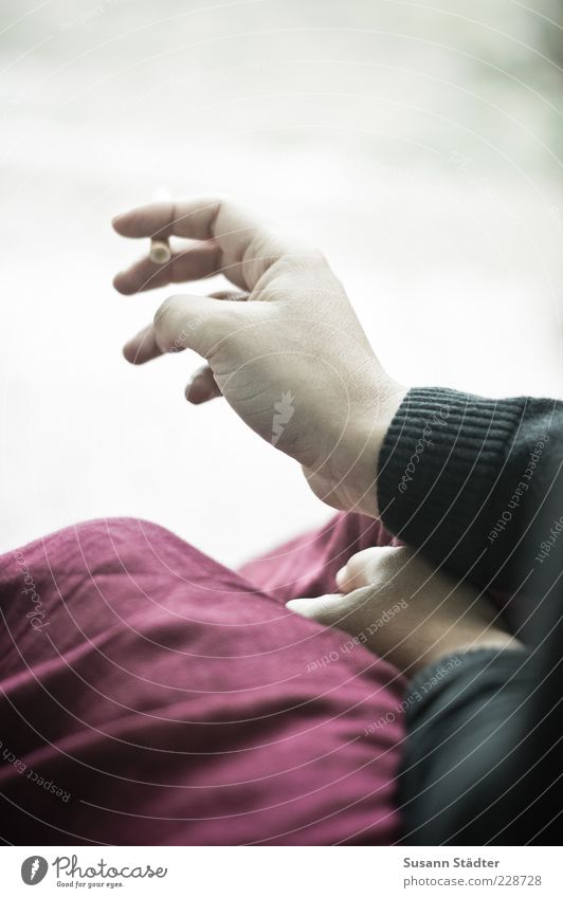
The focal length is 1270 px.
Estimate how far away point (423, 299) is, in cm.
71.1
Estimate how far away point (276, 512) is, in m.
0.703
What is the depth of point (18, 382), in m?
0.688
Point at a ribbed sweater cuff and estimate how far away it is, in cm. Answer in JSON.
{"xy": [446, 472], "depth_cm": 64.8}
